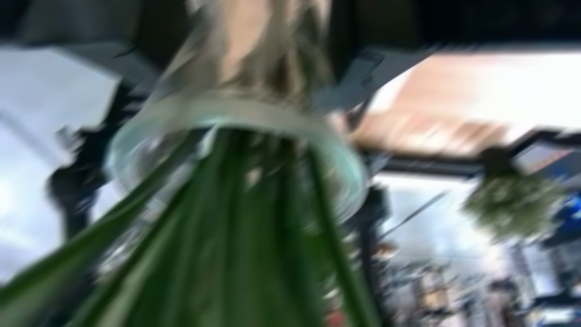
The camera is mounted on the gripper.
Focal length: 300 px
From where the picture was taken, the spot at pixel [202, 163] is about 65 mm away.
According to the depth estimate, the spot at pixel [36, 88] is 1689 mm from the camera.
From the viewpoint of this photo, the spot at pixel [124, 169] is 65 mm away.
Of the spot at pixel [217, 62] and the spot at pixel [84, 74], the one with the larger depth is the spot at pixel [84, 74].
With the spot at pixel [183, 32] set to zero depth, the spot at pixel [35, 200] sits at 2965 mm.
